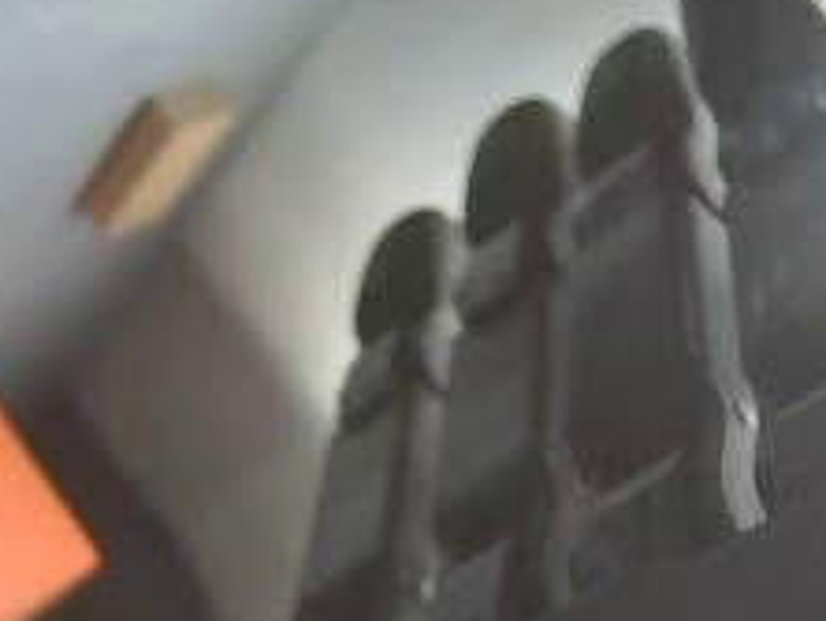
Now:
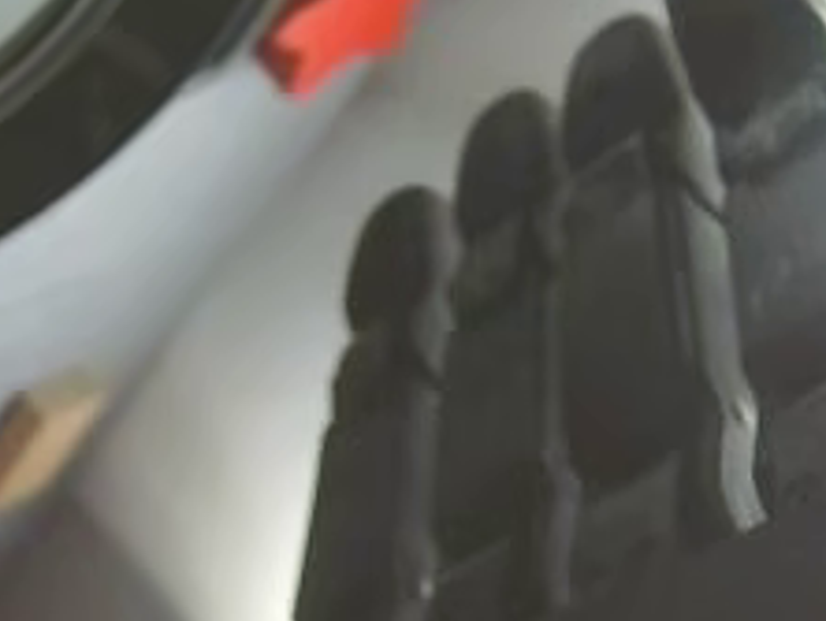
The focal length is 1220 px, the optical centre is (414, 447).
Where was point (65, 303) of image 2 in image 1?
out of view
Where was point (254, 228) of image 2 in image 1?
out of view
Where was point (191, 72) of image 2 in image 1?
out of view
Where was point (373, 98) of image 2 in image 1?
out of view
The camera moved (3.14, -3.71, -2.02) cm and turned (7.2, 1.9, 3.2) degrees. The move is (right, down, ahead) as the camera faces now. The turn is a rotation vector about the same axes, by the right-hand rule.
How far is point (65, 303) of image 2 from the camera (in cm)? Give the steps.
Same point in image 1: out of view, so can't triangulate
Depth by eye ≈ 36.9 cm
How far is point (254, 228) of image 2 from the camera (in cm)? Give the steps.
Same point in image 1: out of view, so can't triangulate
Depth by eye ≈ 42.3 cm
